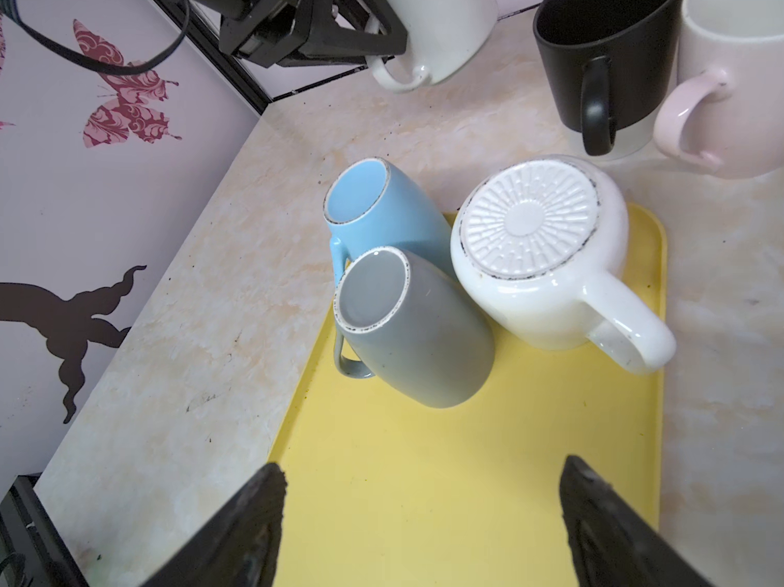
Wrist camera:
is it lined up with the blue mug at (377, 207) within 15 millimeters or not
No
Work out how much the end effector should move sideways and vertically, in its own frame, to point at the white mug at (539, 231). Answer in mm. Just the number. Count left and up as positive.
(-64, 28)
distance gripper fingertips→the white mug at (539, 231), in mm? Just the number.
128
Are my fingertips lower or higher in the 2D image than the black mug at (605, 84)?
Lower
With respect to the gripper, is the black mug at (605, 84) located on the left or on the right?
right
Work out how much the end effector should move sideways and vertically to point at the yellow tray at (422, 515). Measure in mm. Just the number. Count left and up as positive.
(-3, -143)
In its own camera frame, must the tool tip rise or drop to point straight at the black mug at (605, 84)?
up
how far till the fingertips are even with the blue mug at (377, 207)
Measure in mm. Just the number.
162
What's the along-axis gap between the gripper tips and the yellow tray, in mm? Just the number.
75
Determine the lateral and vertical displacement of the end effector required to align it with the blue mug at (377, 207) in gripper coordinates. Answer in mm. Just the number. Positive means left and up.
(25, 24)
